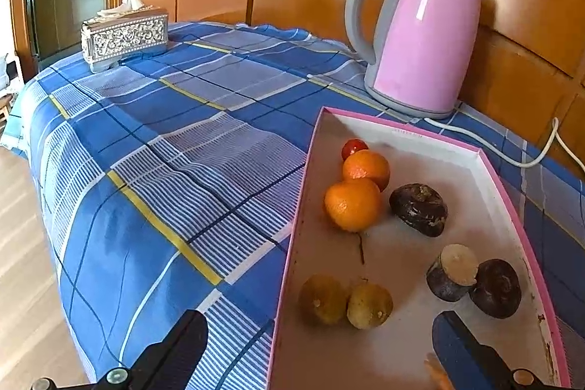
If depth keying removed only the more distant of the pink kettle at pixel (418, 55) and the dark brown fruit at pixel (418, 205), would the dark brown fruit at pixel (418, 205) disappear from the picture? No.
If the camera pans steadily, which direction, left or right, keeps the dark brown fruit at pixel (418, 205) in view the longest? Right.
Assuming identical actual sizes, which would cover fewer pixels: the pink kettle at pixel (418, 55) or the dark brown fruit at pixel (418, 205)? The pink kettle.
Suppose a camera move to centre the pink kettle at pixel (418, 55) is too small. Which side of centre will the pink kettle at pixel (418, 55) still be on, left or right? Right.
Which half of the photo would a careless crop have to discard to lose the dark brown fruit at pixel (418, 205), right or left? Right.
